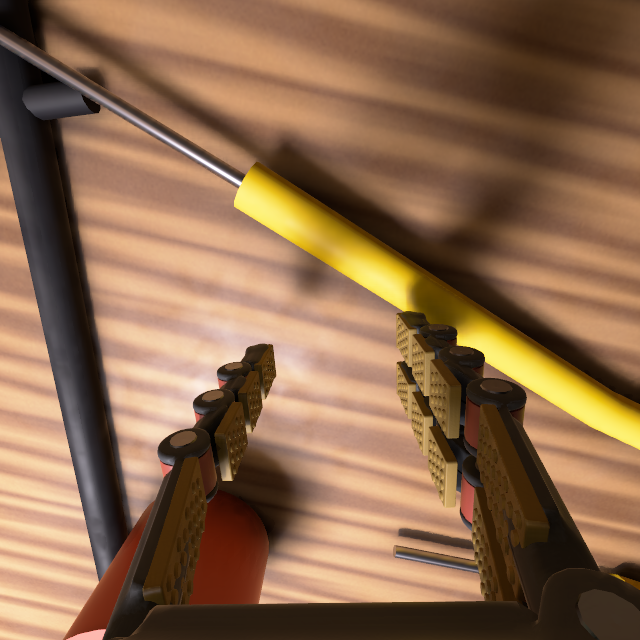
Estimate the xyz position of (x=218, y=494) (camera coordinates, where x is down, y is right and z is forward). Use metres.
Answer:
(0.129, -0.075, 0.266)

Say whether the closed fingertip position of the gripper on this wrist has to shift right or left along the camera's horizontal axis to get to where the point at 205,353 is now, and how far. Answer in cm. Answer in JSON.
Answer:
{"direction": "left", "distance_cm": 8.3}

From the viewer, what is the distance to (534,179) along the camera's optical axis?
0.659 ft

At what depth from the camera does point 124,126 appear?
201mm

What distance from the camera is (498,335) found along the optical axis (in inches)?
7.83

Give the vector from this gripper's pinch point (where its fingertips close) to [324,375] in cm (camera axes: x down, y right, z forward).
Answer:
(1.2, -0.4, 7.4)

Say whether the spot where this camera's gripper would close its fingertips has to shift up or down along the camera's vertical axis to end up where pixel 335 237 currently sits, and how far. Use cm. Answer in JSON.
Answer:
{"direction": "up", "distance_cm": 6.6}

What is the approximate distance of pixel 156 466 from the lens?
268 mm

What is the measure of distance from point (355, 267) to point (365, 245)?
1.2 centimetres

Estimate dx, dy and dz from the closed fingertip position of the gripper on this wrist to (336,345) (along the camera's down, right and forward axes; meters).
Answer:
(-0.008, 0.004, 0.068)

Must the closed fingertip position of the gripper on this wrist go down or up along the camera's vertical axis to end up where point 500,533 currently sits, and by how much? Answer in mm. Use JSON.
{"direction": "down", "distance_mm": 18}

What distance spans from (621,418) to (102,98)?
0.33 m

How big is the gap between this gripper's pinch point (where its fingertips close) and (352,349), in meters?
0.07

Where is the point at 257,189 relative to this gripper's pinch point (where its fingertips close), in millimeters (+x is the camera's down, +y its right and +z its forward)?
(-88, -37, 8)

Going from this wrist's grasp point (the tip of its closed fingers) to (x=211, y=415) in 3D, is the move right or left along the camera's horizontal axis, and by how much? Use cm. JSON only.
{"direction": "left", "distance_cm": 4.4}

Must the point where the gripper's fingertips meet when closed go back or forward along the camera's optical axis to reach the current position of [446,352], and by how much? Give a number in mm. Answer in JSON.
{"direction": "back", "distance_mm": 43}

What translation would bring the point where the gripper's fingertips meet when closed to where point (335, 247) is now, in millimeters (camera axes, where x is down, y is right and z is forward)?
(-62, 1, 17)

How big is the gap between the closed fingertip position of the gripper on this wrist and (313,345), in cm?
7.0

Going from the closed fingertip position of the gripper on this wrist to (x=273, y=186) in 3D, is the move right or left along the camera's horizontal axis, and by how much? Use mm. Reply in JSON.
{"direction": "left", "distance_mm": 30}
